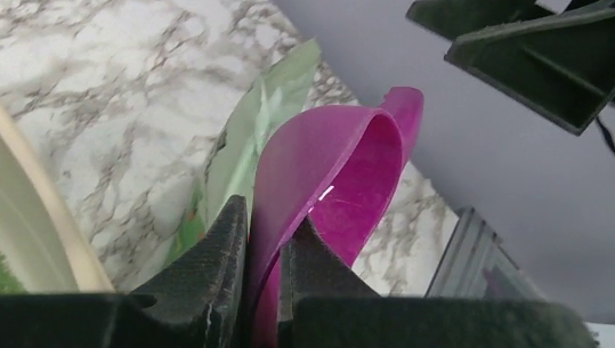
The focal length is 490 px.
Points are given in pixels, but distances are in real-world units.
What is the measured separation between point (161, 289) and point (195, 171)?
1.650 ft

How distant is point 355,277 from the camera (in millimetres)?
87

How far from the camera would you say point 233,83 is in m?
0.66

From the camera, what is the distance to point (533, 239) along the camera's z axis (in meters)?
0.84

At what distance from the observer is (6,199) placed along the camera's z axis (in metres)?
0.42

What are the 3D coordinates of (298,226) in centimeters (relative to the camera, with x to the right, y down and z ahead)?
(-0.2, 1.2, 11.3)

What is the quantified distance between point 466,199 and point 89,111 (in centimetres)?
62.3

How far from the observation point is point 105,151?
513 mm

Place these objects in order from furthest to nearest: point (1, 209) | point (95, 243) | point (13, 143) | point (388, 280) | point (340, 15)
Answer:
1. point (340, 15)
2. point (388, 280)
3. point (95, 243)
4. point (1, 209)
5. point (13, 143)

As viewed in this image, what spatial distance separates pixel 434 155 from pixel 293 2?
351mm

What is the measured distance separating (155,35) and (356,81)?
35.6cm

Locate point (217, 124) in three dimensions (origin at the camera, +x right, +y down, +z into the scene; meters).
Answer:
(-0.114, -0.062, 0.618)

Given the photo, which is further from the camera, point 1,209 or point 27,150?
point 1,209

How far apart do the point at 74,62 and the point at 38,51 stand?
3.8 centimetres

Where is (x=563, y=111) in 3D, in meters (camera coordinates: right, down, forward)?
(0.135, -0.033, 0.262)

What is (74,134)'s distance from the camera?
500 millimetres

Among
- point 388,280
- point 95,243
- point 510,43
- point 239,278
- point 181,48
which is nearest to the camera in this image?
point 239,278

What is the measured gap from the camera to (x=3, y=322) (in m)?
0.03

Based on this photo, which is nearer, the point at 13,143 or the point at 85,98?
the point at 13,143

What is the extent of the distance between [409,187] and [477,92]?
181 millimetres

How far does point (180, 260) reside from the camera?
9.2 centimetres

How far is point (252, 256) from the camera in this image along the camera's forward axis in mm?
97
